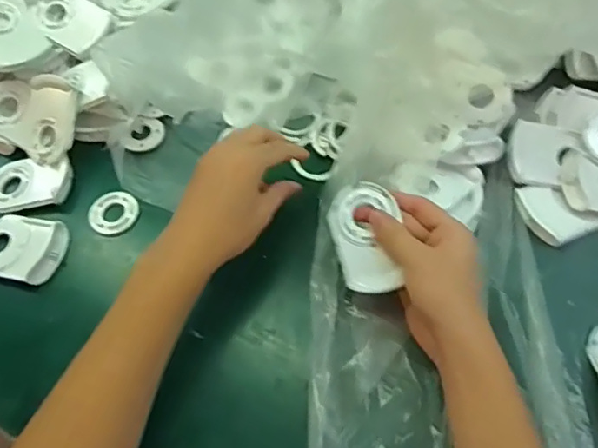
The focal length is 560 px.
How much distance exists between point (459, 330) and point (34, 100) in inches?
17.54

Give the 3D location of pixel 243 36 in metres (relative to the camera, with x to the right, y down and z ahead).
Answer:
(-0.063, -0.214, 0.613)

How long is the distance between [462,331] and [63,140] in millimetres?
398

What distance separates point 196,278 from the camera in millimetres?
404

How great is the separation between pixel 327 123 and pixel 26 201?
0.975ft

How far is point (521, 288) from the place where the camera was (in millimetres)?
454

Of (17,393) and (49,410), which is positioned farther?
(17,393)

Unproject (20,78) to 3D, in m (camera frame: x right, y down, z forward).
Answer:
(-0.284, -0.150, 0.555)

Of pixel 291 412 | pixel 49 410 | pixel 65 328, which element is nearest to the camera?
pixel 49 410

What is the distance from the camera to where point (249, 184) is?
42.5cm

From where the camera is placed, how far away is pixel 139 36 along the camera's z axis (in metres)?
0.486

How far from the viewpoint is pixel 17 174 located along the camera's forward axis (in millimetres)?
547

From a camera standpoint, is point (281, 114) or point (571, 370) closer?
point (571, 370)

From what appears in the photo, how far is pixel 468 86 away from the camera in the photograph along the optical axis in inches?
20.67

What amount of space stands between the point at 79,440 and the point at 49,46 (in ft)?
1.302

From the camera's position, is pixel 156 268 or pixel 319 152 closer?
pixel 156 268

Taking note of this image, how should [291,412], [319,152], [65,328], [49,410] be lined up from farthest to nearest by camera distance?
[319,152] > [65,328] > [291,412] > [49,410]

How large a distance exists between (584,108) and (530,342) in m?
0.234

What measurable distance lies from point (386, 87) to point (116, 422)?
0.323 meters

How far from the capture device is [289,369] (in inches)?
17.66

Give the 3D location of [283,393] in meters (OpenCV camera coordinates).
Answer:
(-0.011, 0.125, 0.441)

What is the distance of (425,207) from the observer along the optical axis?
1.466ft

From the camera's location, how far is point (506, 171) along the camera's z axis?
1.680 ft
